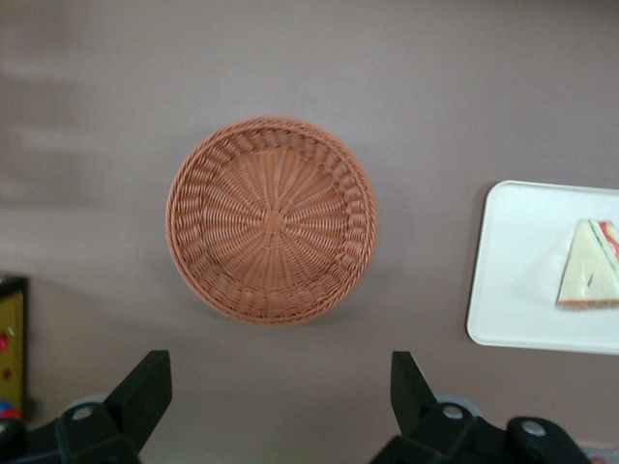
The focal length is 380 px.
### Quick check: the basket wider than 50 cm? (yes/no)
no

